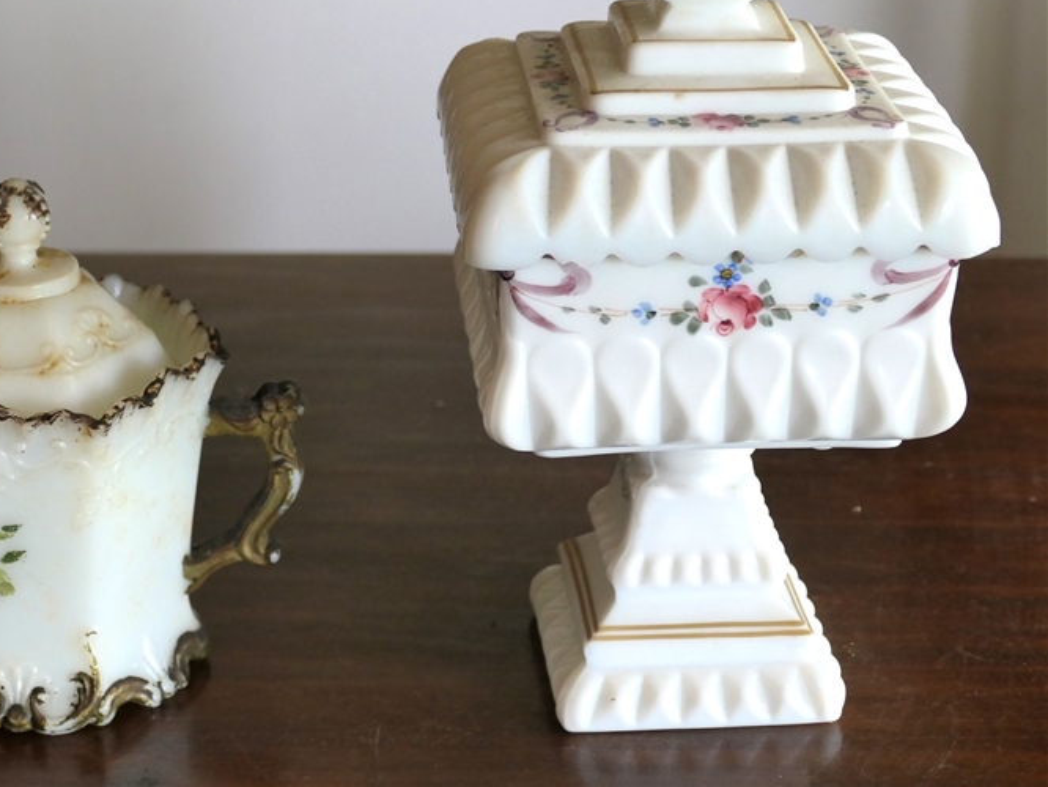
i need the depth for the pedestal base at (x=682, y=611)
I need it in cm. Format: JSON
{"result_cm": 68.5}
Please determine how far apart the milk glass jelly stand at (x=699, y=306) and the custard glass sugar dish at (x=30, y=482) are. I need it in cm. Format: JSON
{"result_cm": 18.6}
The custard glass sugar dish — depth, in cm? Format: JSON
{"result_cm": 64.4}
